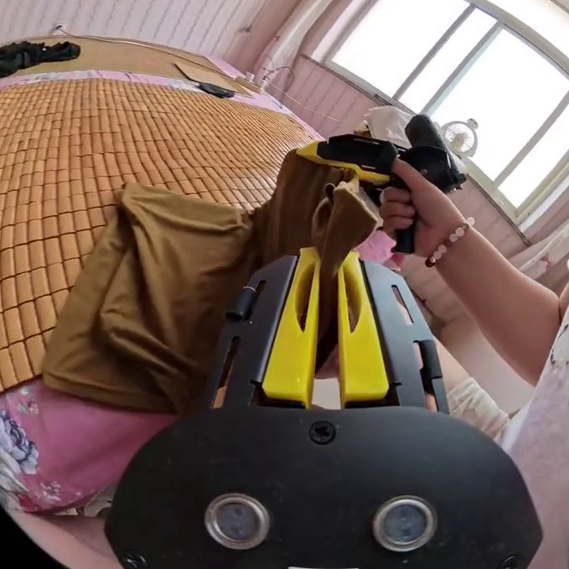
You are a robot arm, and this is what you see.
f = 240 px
> Give the depth of point (152, 242) relative to the camera.
10.7 inches.
> Estimate the distance from the camera to point (183, 218).
12.4 inches, roughly.
> If I'm looking through this camera, how far away is point (222, 176)?
Its depth is about 17.5 inches.
> Point (152, 242) is how far from point (183, 114)?
Roughly 19.7 inches.
> Please give distance of point (139, 190) from point (222, 176).
Around 7.5 inches, point to point.
> Point (208, 120) and point (139, 190): which one is nearer to the camera?
Point (139, 190) is in front.
> Which of point (533, 179) and point (183, 114) is at the front, depth-wise?
Point (183, 114), I think.
